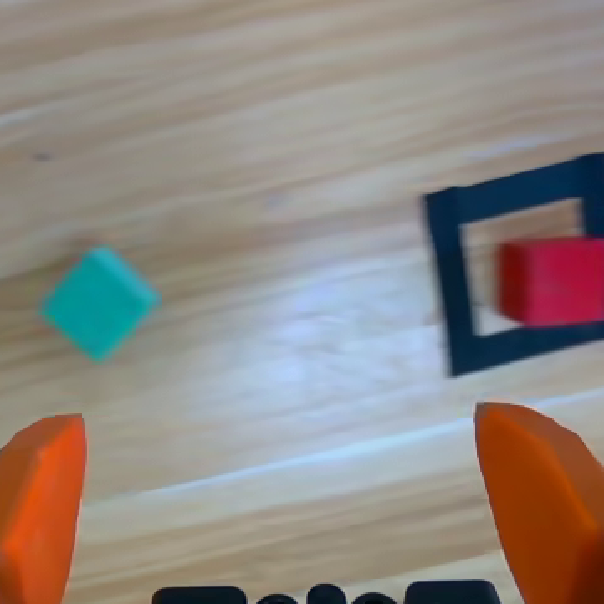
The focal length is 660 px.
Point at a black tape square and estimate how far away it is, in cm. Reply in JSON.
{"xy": [445, 276], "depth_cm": 35.9}
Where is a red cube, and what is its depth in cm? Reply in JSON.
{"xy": [557, 280], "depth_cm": 32.1}
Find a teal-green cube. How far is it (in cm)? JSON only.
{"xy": [97, 300], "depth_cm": 31.9}
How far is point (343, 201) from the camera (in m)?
0.35
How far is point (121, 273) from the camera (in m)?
0.32
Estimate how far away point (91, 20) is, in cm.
32.1
